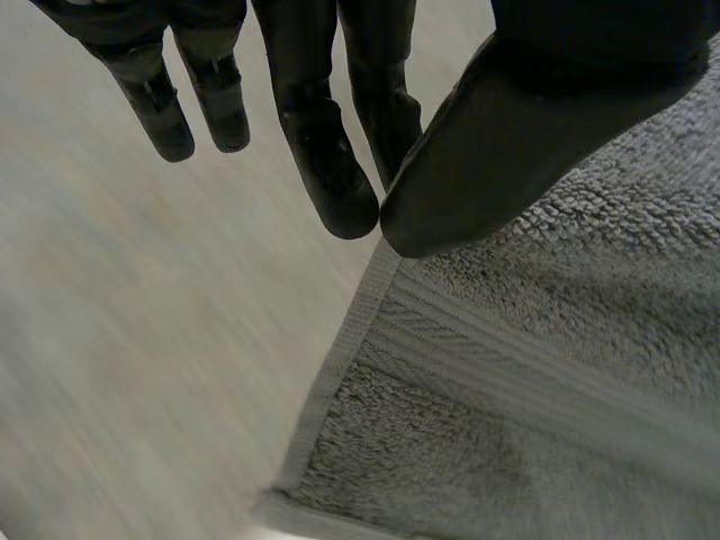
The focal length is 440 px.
* **pixel column 57, row 522 camera depth:** 50.0 centimetres
* **depth to pixel column 164, row 233:** 54.5 centimetres
* **distance camera to pixel column 257, row 277:** 57.0 centimetres
